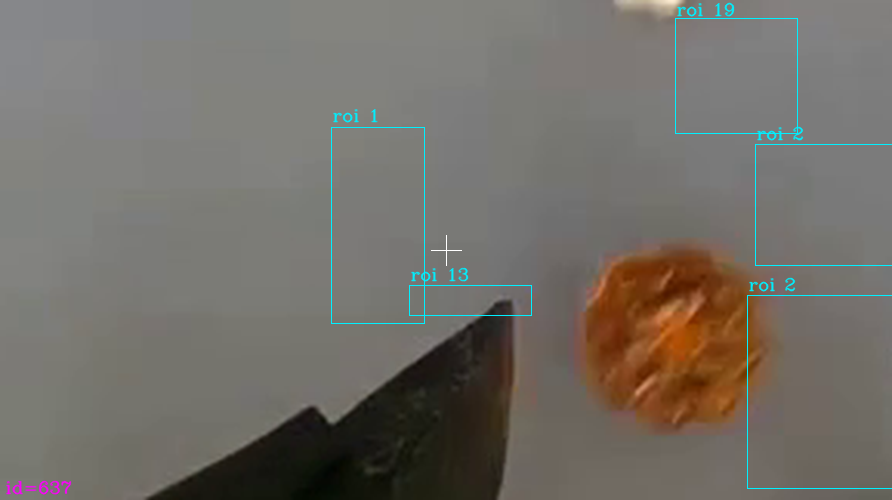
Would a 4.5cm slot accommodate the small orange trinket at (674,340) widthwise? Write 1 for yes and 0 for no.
1
